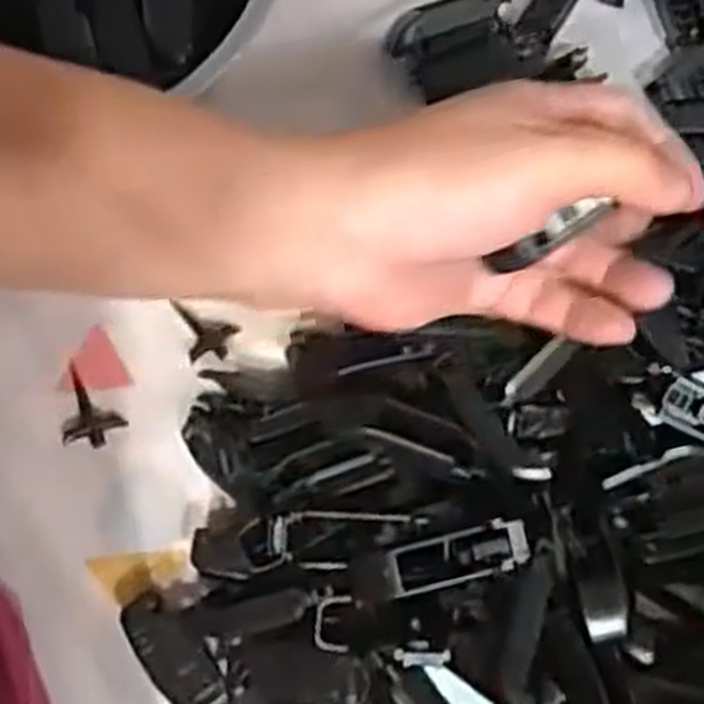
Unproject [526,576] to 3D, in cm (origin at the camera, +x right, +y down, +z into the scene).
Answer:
(5.8, 7.3, 34.5)

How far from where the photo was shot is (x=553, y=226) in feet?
1.002

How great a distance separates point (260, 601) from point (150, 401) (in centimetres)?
9.0

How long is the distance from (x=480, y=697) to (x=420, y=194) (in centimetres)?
16.3

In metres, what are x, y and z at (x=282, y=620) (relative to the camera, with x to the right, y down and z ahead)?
(-0.021, 0.083, 0.342)

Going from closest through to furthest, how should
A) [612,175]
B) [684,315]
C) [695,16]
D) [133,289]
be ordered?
[612,175], [133,289], [684,315], [695,16]

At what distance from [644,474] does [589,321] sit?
0.076 m

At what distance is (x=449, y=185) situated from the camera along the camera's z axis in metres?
0.270

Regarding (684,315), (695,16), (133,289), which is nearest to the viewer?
(133,289)

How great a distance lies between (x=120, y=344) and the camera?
15.68 inches

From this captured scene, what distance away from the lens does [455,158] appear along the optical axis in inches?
10.69

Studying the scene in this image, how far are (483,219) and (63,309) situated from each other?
0.189 m

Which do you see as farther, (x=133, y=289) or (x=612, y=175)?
(x=133, y=289)

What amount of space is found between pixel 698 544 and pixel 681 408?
46 millimetres

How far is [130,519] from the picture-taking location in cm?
38.4

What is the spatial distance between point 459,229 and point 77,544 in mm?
189

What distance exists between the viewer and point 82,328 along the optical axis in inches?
15.71

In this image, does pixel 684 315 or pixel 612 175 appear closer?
pixel 612 175

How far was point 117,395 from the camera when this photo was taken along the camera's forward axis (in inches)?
15.56

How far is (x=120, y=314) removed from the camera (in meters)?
0.399

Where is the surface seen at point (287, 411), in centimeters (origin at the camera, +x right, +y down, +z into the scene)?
(-2.1, 2.0, 36.5)

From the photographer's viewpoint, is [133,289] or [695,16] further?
[695,16]

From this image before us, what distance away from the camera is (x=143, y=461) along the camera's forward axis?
389mm
